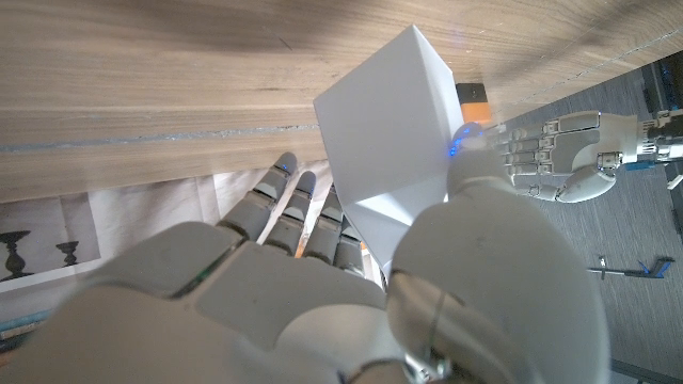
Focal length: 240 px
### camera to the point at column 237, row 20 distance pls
The camera is 17.5 centimeters from the point at column 237, row 20.

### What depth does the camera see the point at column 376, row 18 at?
It's about 20.7 centimeters away.

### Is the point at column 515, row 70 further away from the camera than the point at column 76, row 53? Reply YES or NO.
YES

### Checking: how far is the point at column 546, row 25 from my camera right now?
Maybe 28.7 centimeters.

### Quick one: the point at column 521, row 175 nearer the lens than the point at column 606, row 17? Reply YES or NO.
NO

